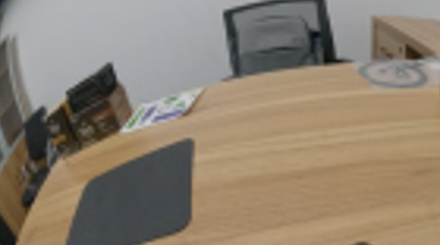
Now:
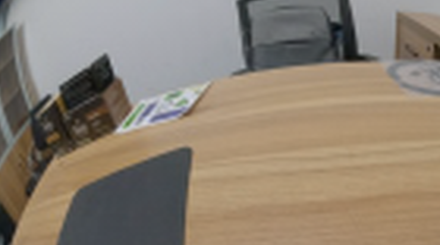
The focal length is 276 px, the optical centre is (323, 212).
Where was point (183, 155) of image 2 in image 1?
[187, 144]
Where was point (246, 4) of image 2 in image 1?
[232, 16]
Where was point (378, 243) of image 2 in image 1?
[346, 196]
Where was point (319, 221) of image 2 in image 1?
[299, 184]
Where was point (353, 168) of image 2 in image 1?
[326, 145]
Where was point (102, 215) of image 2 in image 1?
[115, 196]
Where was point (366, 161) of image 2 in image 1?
[336, 140]
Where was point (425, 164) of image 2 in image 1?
[386, 140]
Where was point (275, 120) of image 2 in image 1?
[262, 115]
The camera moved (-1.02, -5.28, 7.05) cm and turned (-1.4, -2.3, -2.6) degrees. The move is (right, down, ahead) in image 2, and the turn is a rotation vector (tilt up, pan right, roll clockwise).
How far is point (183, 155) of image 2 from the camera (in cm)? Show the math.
Same point in image 1: (187, 144)
Lens distortion: too large to triangulate
Depth ≈ 34.7 cm
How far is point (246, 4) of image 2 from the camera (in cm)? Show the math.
Same point in image 1: (232, 16)
Lens distortion: too large to triangulate
Depth ≈ 77.6 cm
